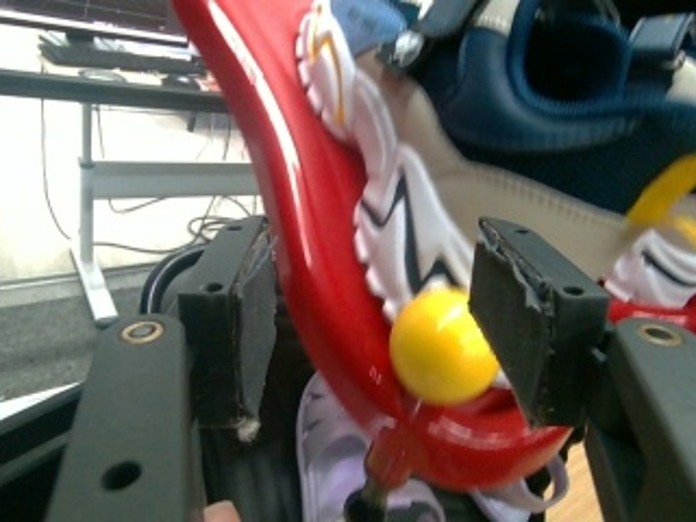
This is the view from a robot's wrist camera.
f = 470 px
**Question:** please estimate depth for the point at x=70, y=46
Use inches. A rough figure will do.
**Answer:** The point at x=70, y=46 sits about 52 in away.

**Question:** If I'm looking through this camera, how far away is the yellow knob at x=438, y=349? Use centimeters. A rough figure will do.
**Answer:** Its depth is about 13 cm.

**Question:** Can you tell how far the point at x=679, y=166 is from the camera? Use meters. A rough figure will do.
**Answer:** Its depth is about 0.12 m.

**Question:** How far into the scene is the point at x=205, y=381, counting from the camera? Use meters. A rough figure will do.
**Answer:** Roughly 0.08 m from the viewpoint.

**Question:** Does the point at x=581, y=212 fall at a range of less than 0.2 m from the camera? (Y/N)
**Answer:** Y

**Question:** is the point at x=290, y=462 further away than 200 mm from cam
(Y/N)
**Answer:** Y

